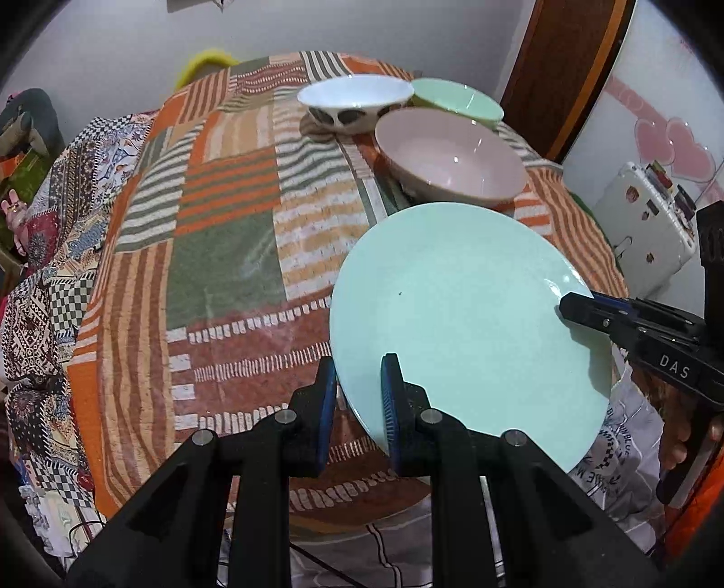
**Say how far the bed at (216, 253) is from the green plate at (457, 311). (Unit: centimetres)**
I'd say 20.5 cm.

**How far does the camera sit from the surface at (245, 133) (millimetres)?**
I'd estimate 309 mm.

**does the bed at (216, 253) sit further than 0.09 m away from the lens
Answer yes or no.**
yes

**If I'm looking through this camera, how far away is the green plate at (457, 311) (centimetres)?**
15.0 cm, roughly.

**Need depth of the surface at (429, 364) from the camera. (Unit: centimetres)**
It's about 13.3 cm away.

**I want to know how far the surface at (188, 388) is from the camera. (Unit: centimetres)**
Roughly 17.4 cm from the viewpoint.

